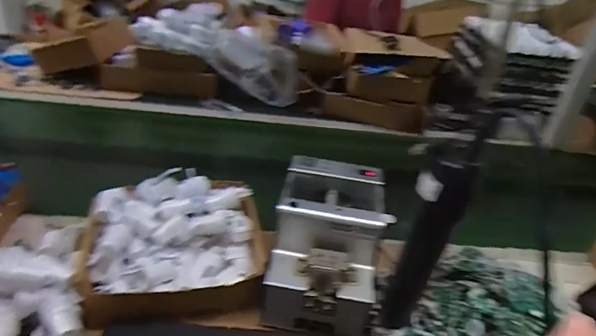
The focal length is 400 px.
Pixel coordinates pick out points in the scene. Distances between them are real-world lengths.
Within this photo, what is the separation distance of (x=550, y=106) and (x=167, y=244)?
40.47 inches

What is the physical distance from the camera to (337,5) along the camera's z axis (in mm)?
1594

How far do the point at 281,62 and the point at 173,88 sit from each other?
0.982 ft

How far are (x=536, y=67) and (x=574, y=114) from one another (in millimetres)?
153

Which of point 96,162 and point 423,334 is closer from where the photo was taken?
point 423,334

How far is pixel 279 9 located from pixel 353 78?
6.439ft

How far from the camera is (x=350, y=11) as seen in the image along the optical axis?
5.294 ft

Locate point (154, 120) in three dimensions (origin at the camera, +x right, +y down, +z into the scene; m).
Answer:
(-0.390, -0.130, 1.098)

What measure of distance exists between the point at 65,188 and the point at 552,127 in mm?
1291

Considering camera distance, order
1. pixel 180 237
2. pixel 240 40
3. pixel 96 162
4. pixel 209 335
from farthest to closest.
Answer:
1. pixel 96 162
2. pixel 240 40
3. pixel 180 237
4. pixel 209 335

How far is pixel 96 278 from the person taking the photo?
479mm

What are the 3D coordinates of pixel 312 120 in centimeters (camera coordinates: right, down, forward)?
(3.7, -12.0, 101.9)

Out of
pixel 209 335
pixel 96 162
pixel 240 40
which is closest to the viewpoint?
pixel 209 335

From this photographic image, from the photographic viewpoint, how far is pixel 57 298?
0.437 metres

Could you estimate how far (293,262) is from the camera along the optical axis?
0.484 m

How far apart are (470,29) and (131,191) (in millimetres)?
1140

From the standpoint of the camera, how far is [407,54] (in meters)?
1.044

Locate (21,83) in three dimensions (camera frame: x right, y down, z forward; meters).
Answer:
(-0.681, -0.209, 0.993)

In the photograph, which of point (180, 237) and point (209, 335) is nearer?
point (209, 335)

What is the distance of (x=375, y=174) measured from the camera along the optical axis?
53.1 cm

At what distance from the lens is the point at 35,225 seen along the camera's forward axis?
1.923ft

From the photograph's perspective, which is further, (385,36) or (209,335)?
(385,36)

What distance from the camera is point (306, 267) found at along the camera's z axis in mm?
468
